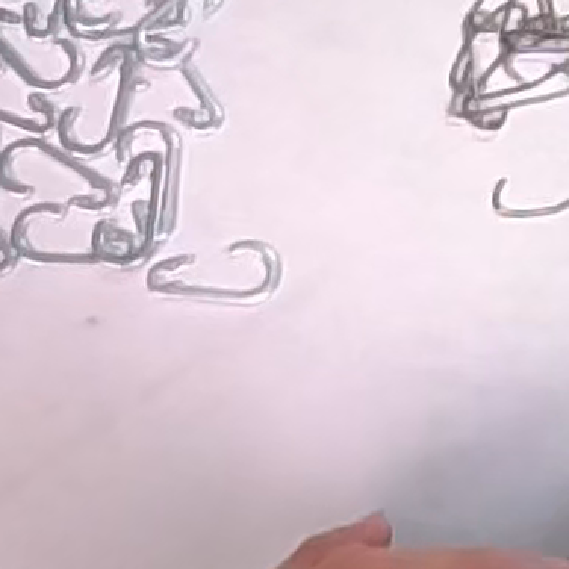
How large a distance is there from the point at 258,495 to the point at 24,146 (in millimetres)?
122

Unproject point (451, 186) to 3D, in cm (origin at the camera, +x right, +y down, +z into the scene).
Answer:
(4.9, -2.8, 35.0)

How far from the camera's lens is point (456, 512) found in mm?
323

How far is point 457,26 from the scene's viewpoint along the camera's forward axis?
0.364 meters

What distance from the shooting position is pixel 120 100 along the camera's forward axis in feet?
1.171

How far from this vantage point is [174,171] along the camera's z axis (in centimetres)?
35.1

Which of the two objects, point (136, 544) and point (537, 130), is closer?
point (136, 544)

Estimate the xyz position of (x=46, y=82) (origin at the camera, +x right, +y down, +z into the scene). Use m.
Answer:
(-0.071, -0.060, 0.358)

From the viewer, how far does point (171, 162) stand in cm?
35.1

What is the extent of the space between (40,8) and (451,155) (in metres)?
0.132

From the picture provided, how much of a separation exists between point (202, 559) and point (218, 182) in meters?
0.107

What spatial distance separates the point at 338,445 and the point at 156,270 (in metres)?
0.071

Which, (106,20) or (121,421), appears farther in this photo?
(106,20)

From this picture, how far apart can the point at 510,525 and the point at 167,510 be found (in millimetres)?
91

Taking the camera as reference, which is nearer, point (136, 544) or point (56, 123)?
point (136, 544)

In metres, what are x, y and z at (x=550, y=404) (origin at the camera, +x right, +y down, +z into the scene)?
(0.073, 0.033, 0.332)

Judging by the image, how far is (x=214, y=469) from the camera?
0.325 m

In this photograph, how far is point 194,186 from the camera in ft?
1.149

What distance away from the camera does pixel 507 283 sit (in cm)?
34.3

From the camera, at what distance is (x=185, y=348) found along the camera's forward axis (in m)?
0.338

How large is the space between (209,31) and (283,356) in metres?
0.103
